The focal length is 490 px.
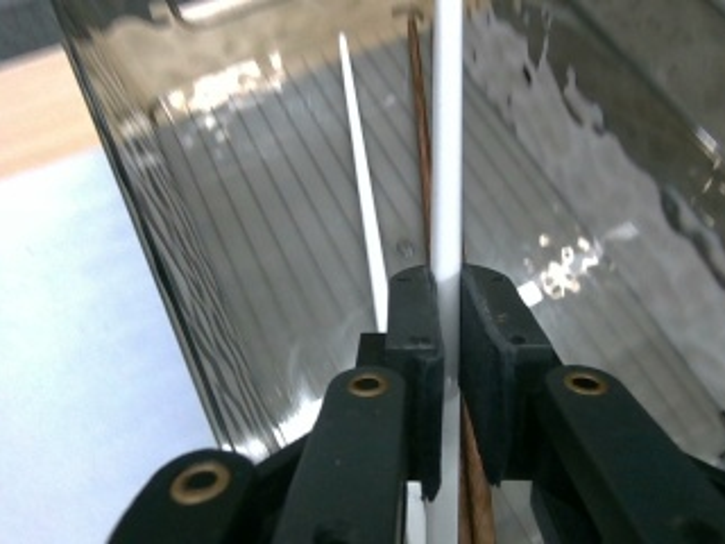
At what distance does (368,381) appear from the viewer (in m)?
0.072

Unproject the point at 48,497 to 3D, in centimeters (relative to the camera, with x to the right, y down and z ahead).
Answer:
(-10.8, 7.8, 17.9)

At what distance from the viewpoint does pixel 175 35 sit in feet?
0.749

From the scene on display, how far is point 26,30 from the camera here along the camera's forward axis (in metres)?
1.217

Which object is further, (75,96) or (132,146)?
(75,96)

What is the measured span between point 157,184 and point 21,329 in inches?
3.37

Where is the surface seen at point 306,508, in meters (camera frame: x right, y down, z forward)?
(-0.005, 0.024, 0.050)

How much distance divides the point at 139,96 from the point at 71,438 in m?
0.150

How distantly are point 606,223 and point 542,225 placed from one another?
2.6cm

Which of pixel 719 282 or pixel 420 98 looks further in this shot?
pixel 420 98

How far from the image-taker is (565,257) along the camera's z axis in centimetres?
20.0

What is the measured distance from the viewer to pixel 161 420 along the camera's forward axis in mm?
186

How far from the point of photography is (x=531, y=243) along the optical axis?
203mm

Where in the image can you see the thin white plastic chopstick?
[447,137]

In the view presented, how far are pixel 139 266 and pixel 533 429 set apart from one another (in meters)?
0.184

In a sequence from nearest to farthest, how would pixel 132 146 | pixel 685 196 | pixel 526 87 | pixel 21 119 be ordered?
pixel 685 196 < pixel 132 146 < pixel 526 87 < pixel 21 119

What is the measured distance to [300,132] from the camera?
0.233 meters

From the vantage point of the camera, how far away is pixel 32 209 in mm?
226
